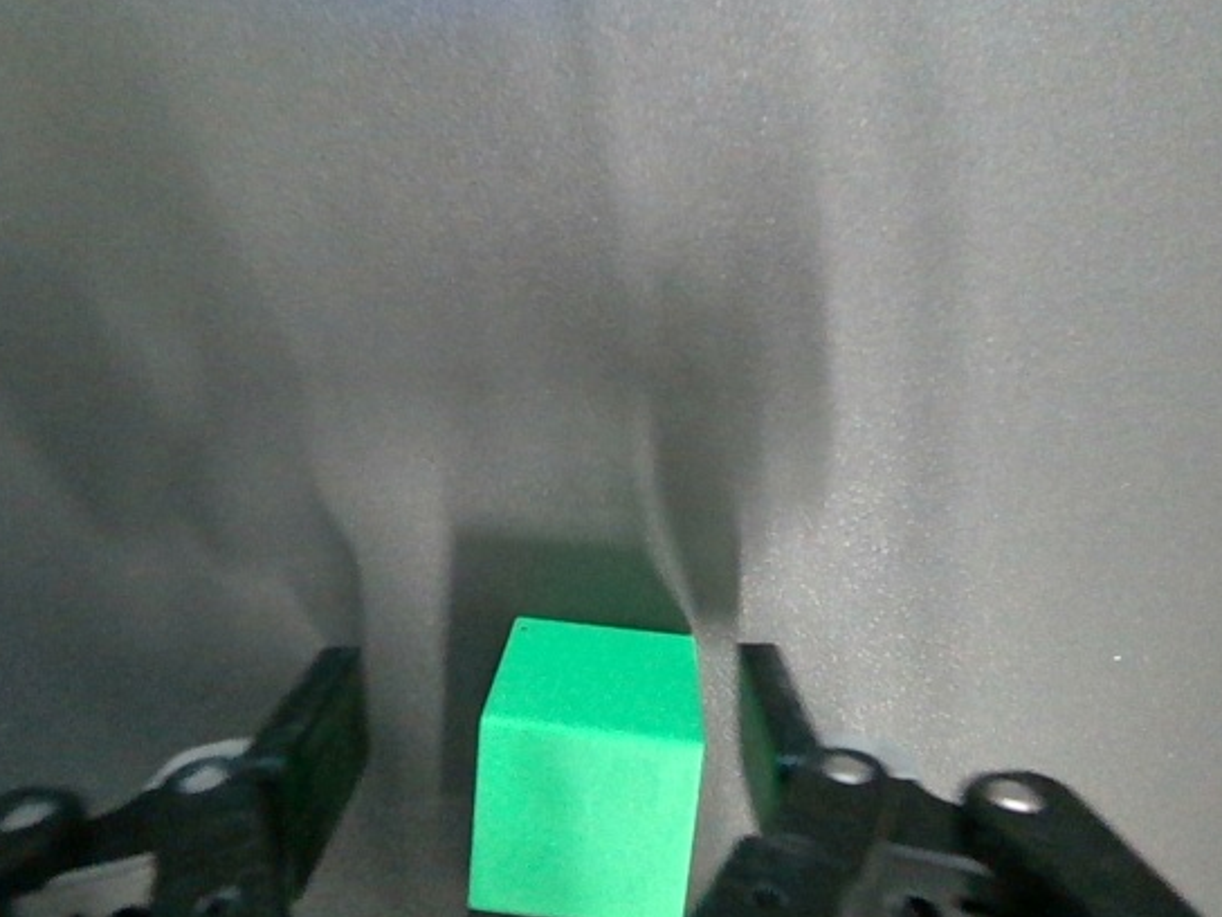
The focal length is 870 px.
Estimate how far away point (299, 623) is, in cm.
16.5
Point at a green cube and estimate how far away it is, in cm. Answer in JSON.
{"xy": [591, 724], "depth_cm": 12.8}
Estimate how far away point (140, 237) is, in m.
0.146
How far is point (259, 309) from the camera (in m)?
0.149
